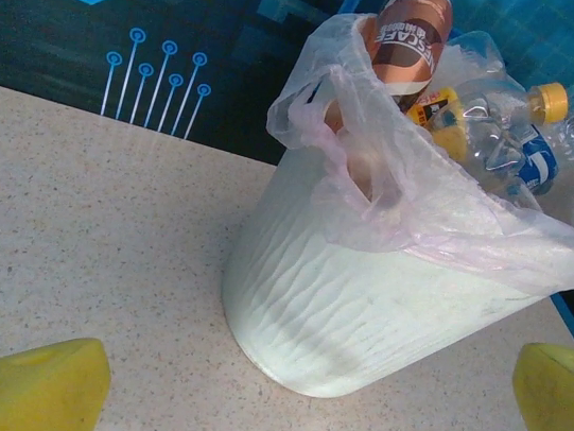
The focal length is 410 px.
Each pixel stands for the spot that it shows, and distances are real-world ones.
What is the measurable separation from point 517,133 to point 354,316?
192mm

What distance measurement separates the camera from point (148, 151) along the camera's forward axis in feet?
1.784

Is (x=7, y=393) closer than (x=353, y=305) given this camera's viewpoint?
Yes

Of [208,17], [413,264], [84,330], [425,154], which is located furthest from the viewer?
[208,17]

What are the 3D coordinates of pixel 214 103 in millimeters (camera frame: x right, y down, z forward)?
(-96, -150, 557)

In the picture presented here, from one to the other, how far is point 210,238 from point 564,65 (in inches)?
21.94

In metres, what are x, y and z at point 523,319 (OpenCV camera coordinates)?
(0.414, 0.181, 0.702)

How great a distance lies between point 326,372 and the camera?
36.6cm

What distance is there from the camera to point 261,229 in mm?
374

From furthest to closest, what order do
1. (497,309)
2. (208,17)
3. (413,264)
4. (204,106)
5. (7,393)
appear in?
1. (204,106)
2. (208,17)
3. (497,309)
4. (413,264)
5. (7,393)

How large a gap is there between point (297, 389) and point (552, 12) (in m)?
0.556

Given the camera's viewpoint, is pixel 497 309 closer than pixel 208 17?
Yes

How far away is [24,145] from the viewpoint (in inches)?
18.26

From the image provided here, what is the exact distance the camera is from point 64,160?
47.6cm

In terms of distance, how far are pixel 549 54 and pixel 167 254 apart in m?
0.576

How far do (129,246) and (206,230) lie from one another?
0.093 meters

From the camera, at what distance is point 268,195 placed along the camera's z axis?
36.5 centimetres

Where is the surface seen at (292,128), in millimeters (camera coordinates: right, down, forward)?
(4, -58, 277)

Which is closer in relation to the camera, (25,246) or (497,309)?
(497,309)

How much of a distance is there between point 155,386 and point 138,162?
27.7 cm

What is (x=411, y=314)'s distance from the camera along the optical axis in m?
0.282

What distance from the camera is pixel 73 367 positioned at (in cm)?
8.3

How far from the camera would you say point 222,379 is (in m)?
0.400
